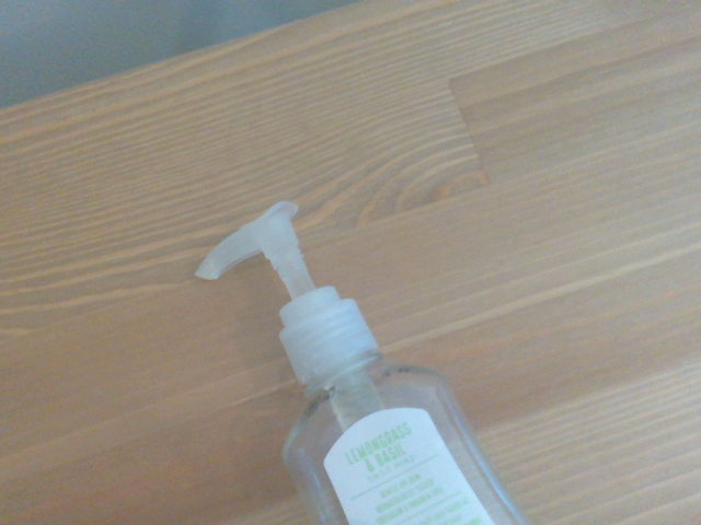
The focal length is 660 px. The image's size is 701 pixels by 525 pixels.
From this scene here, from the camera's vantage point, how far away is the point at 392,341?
232 millimetres

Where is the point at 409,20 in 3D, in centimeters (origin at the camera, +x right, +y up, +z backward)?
(2.5, 10.0, -26.5)

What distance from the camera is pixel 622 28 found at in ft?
0.863

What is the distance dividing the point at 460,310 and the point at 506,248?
2.9cm

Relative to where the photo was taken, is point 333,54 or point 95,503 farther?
point 333,54

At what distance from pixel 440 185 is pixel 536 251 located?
0.138 ft

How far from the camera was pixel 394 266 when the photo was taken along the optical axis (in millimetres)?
239

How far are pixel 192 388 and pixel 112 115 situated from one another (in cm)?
11.0

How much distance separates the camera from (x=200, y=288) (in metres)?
0.239

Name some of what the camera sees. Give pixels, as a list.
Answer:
- bottle (382, 436)

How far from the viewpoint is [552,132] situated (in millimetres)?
251

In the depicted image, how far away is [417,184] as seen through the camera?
247mm

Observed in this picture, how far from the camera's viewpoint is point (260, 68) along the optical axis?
0.261 m

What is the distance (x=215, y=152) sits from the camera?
252mm

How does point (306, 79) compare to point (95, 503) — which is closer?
point (95, 503)

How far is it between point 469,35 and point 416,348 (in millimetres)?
126

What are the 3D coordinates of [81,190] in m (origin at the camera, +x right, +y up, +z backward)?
(-0.099, 0.030, -0.249)
